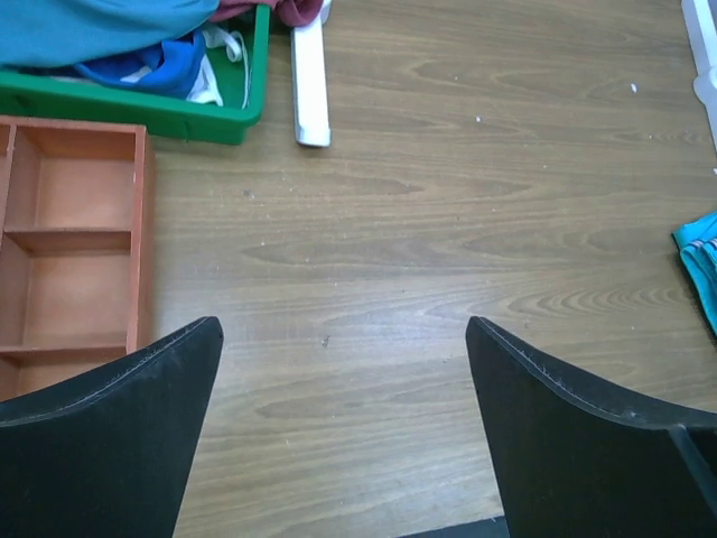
Prompt: Is the spot at (235,128) nearer the camera than the spot at (120,498) is? (Y/N)
Response: N

Prompt: Is the spot at (335,298) nearer the camera than the spot at (35,230) is? (Y/N)
Response: N

Prompt: Is the spot at (607,231) nearer the camera than the spot at (167,260) is? (Y/N)
Response: N

